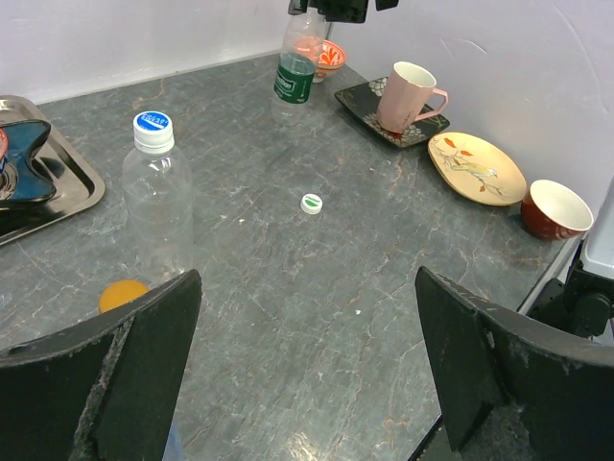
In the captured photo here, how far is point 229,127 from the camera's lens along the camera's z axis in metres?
0.648

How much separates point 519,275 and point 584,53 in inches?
15.24

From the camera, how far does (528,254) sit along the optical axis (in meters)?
0.634

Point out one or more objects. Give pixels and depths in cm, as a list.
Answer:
- loose white-and-green cap [311, 203]: 57.1 cm
- orange cap [122, 293]: 30.5 cm
- plate [477, 168]: 74.1 cm
- white-and-blue cap [153, 124]: 30.1 cm
- pink mug [408, 94]: 66.8 cm
- bowl [559, 206]: 67.1 cm

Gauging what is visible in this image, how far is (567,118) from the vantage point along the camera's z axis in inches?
26.64

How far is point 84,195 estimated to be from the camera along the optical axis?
1.608 ft

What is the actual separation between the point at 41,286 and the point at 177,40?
0.508m

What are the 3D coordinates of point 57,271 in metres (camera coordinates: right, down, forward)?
(-0.291, 0.045, 0.423)

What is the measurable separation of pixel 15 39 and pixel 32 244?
313 mm

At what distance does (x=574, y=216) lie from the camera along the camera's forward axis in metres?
0.651

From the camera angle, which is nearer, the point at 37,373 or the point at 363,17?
the point at 37,373

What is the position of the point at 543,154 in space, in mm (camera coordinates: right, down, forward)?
(452, -152, 729)

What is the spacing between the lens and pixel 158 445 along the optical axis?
10.8 centimetres

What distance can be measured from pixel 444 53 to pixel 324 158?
0.370 m

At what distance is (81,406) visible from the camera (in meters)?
0.071

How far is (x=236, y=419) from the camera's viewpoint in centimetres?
37.6

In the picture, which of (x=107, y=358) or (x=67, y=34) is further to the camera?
(x=67, y=34)

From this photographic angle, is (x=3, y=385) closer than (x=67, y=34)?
Yes
